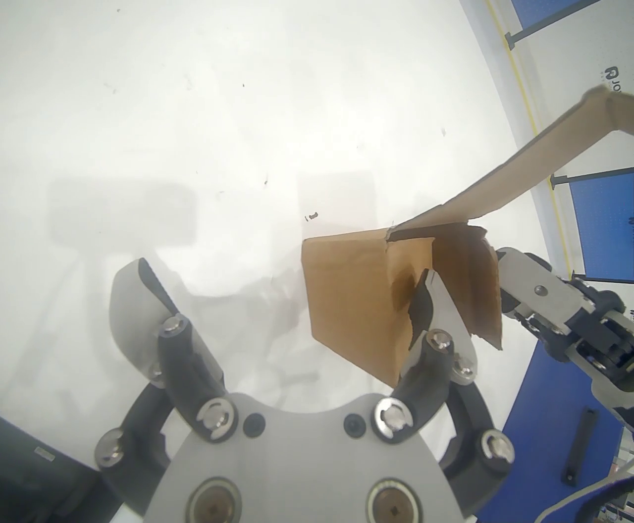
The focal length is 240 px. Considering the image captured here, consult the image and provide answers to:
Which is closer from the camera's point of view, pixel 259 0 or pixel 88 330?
pixel 88 330

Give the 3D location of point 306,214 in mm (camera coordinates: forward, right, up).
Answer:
(182, -1, 36)

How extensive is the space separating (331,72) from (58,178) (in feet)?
0.659

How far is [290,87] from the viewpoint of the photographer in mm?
172

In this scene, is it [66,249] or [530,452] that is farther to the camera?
[530,452]

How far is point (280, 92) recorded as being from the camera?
0.169m

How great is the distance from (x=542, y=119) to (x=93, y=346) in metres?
3.373

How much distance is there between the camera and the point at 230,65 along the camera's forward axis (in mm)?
150

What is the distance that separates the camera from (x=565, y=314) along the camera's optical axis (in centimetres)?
11.3

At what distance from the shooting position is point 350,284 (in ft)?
0.442

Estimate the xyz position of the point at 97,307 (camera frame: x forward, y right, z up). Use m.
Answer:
(0.121, -0.112, -0.025)

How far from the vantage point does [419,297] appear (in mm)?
109

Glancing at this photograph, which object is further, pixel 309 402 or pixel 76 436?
pixel 309 402

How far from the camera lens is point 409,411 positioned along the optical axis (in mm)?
62

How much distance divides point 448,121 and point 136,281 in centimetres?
34.5

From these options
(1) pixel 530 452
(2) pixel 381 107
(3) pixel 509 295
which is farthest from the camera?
(1) pixel 530 452

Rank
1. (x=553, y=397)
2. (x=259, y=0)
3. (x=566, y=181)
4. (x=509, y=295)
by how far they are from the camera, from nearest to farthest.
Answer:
(x=509, y=295) < (x=259, y=0) < (x=553, y=397) < (x=566, y=181)

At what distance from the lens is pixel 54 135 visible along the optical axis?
0.108 meters

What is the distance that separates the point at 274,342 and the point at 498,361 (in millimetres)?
389

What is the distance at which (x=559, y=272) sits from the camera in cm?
252.7

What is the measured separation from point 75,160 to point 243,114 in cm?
9.9

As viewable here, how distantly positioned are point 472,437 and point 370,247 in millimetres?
80

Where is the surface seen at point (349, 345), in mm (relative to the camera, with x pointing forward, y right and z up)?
(147, 26, -52)
